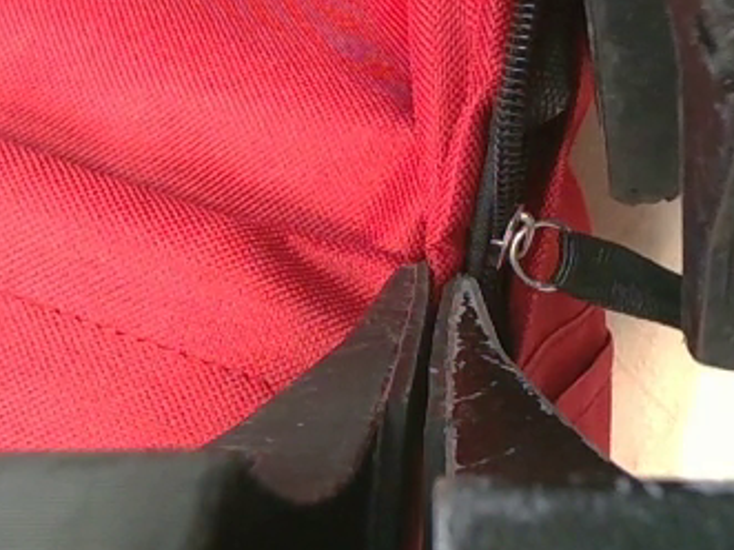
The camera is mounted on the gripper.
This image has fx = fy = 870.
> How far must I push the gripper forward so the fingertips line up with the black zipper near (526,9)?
Roughly 3.4 cm.
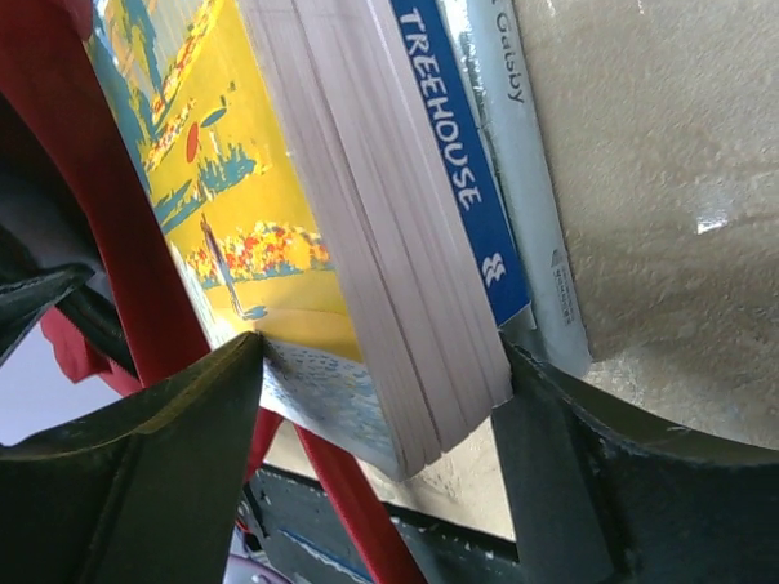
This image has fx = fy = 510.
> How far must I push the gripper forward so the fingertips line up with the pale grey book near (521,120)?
Roughly 3.1 cm.
